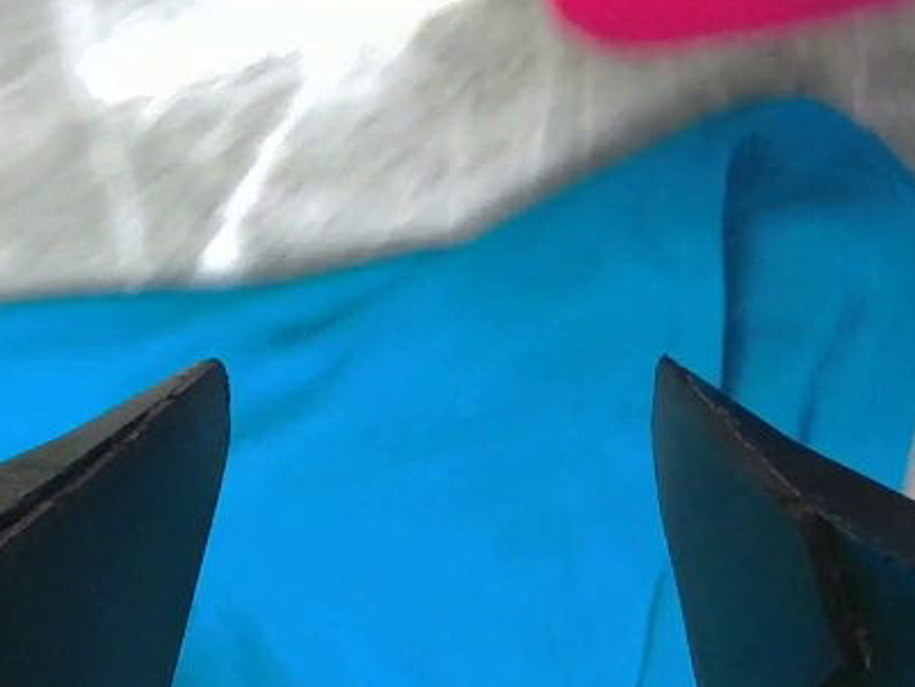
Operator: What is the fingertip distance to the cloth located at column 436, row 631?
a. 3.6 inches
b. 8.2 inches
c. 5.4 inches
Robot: c
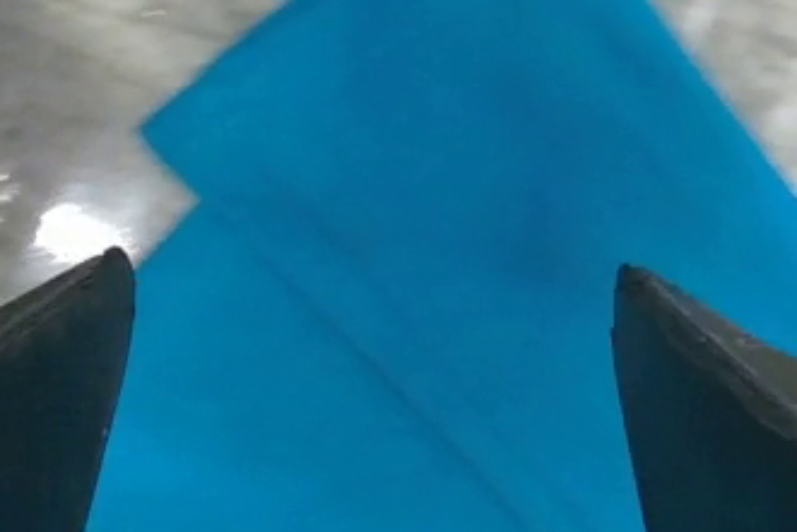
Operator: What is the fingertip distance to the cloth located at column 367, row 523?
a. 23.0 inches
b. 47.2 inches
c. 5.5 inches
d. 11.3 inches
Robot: c
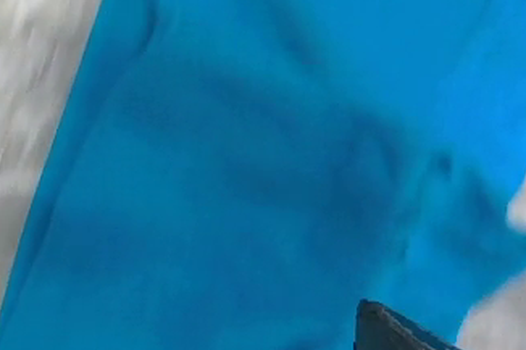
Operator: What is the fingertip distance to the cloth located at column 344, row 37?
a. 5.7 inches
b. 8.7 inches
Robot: a
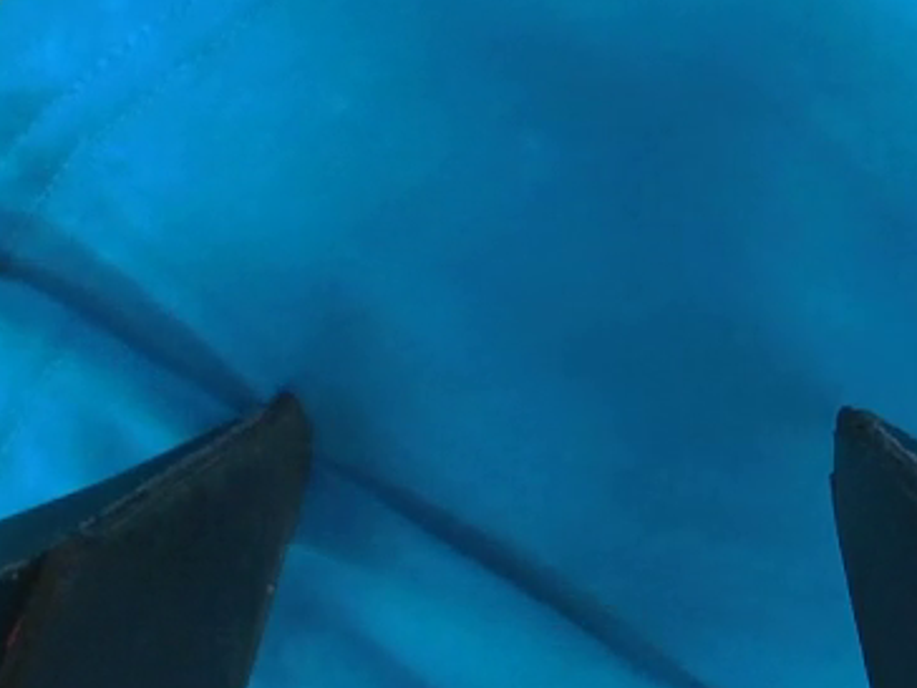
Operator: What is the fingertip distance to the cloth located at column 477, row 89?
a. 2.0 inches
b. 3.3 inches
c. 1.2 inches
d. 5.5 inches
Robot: a
